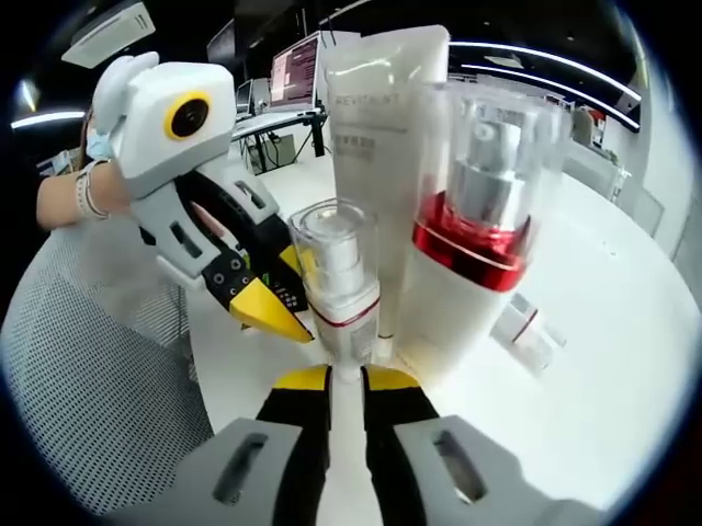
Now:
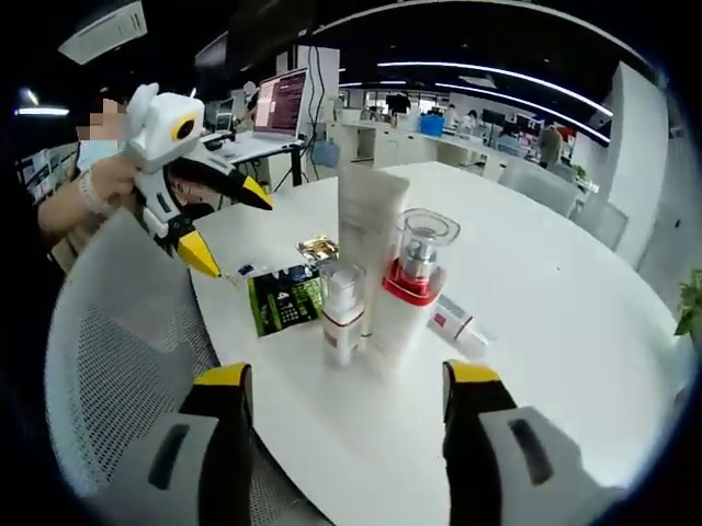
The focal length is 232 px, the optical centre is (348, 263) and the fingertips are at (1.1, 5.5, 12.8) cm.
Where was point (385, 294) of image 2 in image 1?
[422, 260]
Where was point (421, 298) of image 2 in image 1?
[499, 262]
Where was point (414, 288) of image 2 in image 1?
[481, 245]
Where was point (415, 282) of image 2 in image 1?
[483, 231]
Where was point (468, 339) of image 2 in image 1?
[532, 341]
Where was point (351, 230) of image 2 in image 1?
[351, 148]
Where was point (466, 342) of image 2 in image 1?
[527, 346]
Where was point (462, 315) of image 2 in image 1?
[526, 308]
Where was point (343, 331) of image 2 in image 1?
[342, 334]
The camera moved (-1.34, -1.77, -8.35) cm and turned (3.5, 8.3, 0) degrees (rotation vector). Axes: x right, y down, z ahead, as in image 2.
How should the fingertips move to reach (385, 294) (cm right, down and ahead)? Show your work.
Match in image 1: (422, 260)
Lens distortion: small
Corrected for the turn = (422, 260) rotated by (-3.5, -8.3, 0) degrees = (386, 274)
Parallax in y = 274 − 294 = -20 px
Pixels from centre = 274 − 263 = 11 px
Depth = (focal length × move down − pixels from centre × move ahead) ÷ parallax = (232 × (-1.77) − 11 × (-8.35)) ÷ (-20) = (-410.64 − (-91.85)) ÷ (-20) = -318.79 ÷ (-20) = 15.9 cm
Right of the camera = (x − centre x) × depth ÷ focal length = (385 − 348) × 15.9 ÷ 232 = 2.5 cm
Down from the camera = (y − centre y) × depth ÷ focal length = (294 − 263) × 15.9 ÷ 232 = 2.1 cm
Offset = (right, down, depth) − fingertips = (2.5, 2.1, 15.9) − (1.1, 5.5, 12.8) = (1.4, -3.4, 3.1) cm
Between the fingers? no
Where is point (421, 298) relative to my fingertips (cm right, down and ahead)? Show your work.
Match in image 1: (499, 262)
Lens distortion: too large to triangulate
Estimated depth ≈ 13.9 cm
Right of the camera ≈ 4.6 cm
Down from the camera ≈ 2.2 cm
Offset = (right, down, depth) − fingertips = (4.6, 2.2, 13.9) − (1.1, 5.5, 12.8) = (3.5, -3.3, 1.1) cm
Between the fingers? no
